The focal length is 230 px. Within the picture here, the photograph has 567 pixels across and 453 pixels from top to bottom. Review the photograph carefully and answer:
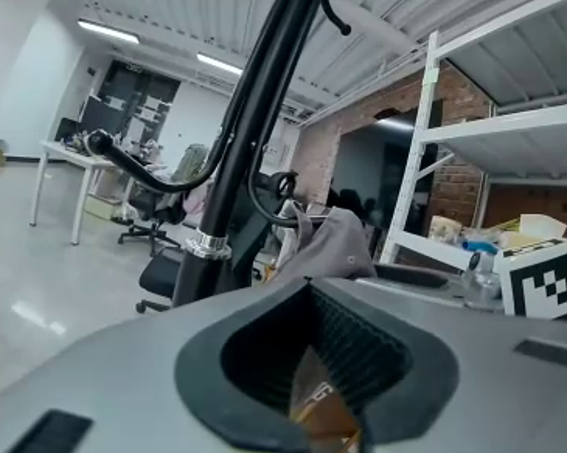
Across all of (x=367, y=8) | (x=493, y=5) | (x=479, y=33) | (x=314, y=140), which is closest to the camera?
(x=479, y=33)

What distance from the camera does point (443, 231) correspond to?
77.1 cm

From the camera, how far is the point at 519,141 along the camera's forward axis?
0.50 meters

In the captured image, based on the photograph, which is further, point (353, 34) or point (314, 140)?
point (314, 140)

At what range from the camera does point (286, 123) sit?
169.10 inches

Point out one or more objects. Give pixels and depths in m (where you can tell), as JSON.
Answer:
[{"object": "cap", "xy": [336, 236]}, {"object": "stand", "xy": [272, 69], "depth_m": 0.220}]

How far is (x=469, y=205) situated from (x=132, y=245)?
286.0cm

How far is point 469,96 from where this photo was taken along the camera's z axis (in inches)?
44.04

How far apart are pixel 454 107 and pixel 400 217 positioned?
3.684ft

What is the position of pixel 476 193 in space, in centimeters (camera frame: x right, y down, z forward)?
(111.2, -13.7, 110.4)

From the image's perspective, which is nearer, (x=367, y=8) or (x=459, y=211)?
(x=459, y=211)

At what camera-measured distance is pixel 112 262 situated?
71.10 inches

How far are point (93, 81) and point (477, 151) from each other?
5820mm

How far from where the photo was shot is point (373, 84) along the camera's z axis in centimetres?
216.9

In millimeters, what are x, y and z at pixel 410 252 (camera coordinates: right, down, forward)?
(876, 211, 1531)

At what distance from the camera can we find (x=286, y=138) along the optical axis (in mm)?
4384

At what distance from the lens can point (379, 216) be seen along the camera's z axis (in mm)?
1396

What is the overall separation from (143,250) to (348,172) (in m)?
2.10
